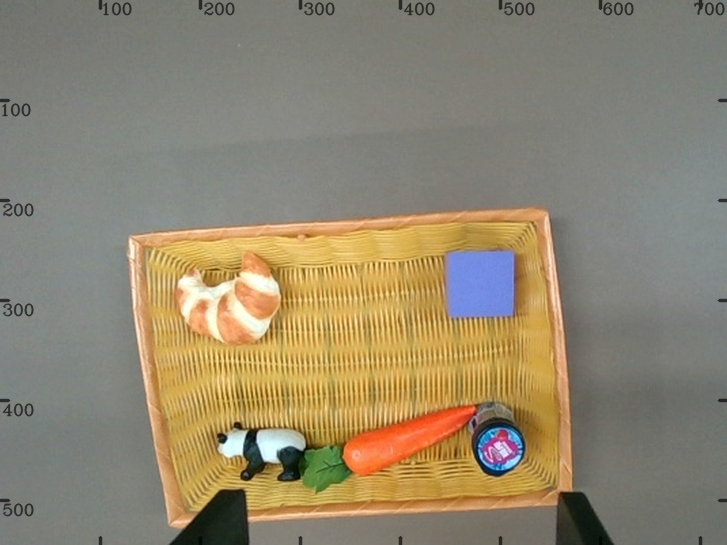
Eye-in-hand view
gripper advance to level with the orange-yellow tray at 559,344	32.4cm.
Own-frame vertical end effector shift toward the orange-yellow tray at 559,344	Up.
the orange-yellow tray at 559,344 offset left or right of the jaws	12.4cm to the right.
